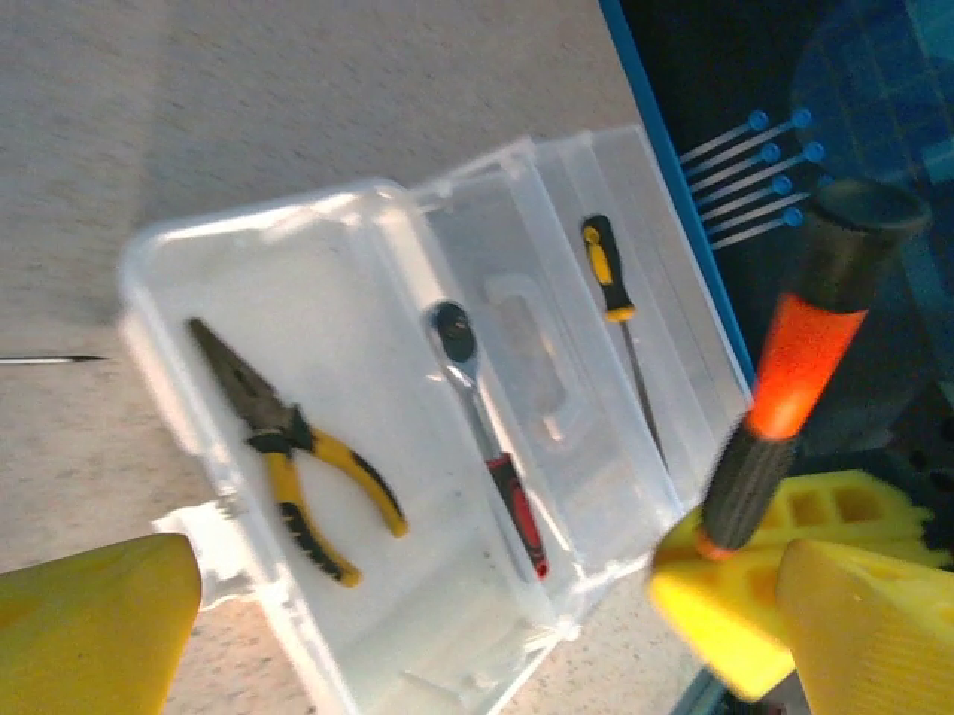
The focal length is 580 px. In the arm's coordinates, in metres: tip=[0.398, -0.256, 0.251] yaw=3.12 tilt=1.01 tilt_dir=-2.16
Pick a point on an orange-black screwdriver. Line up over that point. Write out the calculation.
Orange-black screwdriver: pixel (859, 219)
Spot straight below the gripper: (158, 553)
Offset right in the picture ≈ 0.022 m
Offset up in the picture ≈ 0.047 m
Picture right, in the arm's axes = (cos(yaw), sin(yaw)) = (cos(3.12), sin(3.12)) = (-1.000, 0.022)
Picture up, in the arm's axes = (-sin(yaw), cos(yaw)) = (-0.022, -1.000)
Move = offset right * picture right + offset up * picture up = 0.022 * (-1.000, 0.022) + 0.047 * (-0.022, -1.000) = (-0.023, -0.047) m
Target = tip + move = (0.398, -0.256) + (-0.023, -0.047) = (0.375, -0.303) m
Distance to move = sqrt((-0.023)^2 + (-0.047)^2) = 0.052 m
Lined up already (within 0.02 m)? 0.052 >= 0.02, so no
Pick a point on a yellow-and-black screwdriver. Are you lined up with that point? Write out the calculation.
Yellow-and-black screwdriver: pixel (598, 231)
Spot straight below the gripper: (158, 553)
Offset right in the picture ≈ 0.171 m
Offset up in the picture ≈ 0.175 m
Picture right, in the arm's axes = (cos(yaw), sin(yaw)) = (cos(3.12), sin(3.12)) = (-1.000, 0.022)
Picture up, in the arm's axes = (-sin(yaw), cos(yaw)) = (-0.022, -1.000)
Move = offset right * picture right + offset up * picture up = 0.171 * (-1.000, 0.022) + 0.175 * (-0.022, -1.000) = (-0.175, -0.171) m
Target = tip + move = (0.398, -0.256) + (-0.175, -0.171) = (0.223, -0.427) m
Distance to move = sqrt((-0.175)^2 + (-0.171)^2) = 0.245 m
Lined up (within 0.02 m)? 0.245 >= 0.02, so no
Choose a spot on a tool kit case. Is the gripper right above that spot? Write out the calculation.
Tool kit case: pixel (319, 283)
Spot straight below the gripper: (158, 553)
Offset right in the picture ≈ 0.062 m
Offset up in the picture ≈ 0.153 m
Picture right, in the arm's axes = (cos(yaw), sin(yaw)) = (cos(3.12), sin(3.12)) = (-1.000, 0.022)
Picture up, in the arm's axes = (-sin(yaw), cos(yaw)) = (-0.022, -1.000)
Move = offset right * picture right + offset up * picture up = 0.062 * (-1.000, 0.022) + 0.153 * (-0.022, -1.000) = (-0.065, -0.152) m
Target = tip + move = (0.398, -0.256) + (-0.065, -0.152) = (0.333, -0.408) m
Distance to move = sqrt((-0.065)^2 + (-0.152)^2) = 0.165 m
Lined up (within 0.02 m)? 0.165 >= 0.02, so no
